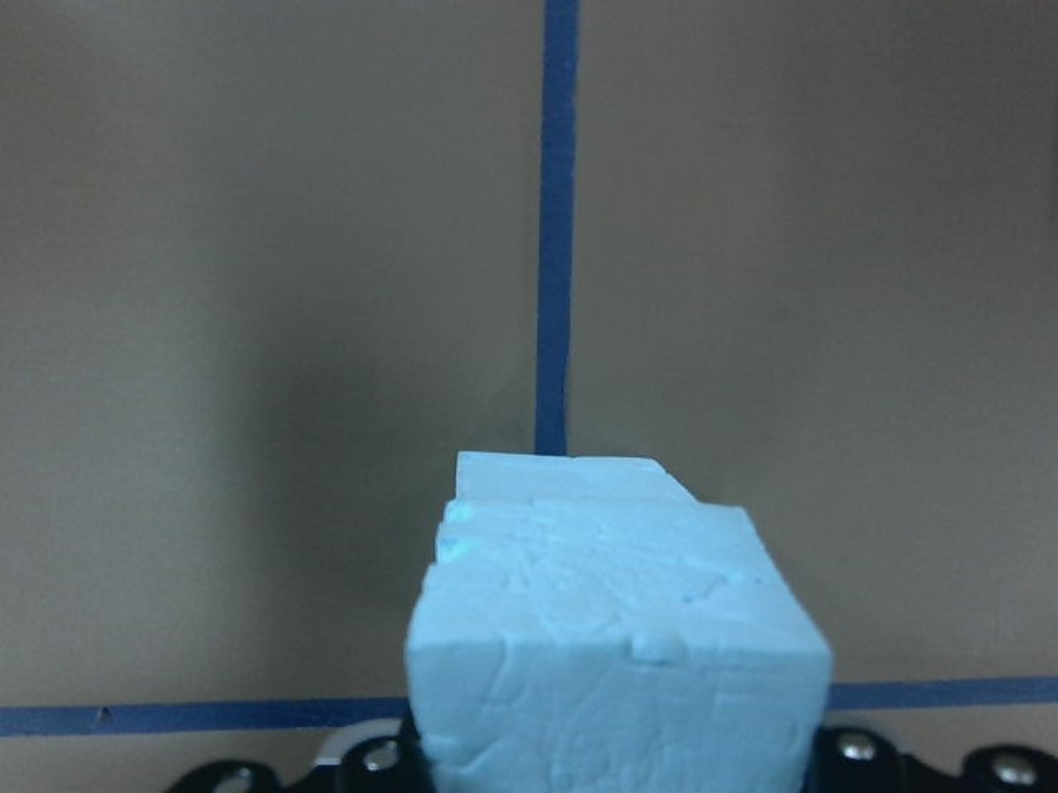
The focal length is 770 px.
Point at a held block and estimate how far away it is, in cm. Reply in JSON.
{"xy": [619, 645], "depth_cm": 11.3}
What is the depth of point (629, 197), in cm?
22.6
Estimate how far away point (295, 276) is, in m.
0.224
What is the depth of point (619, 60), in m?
0.220
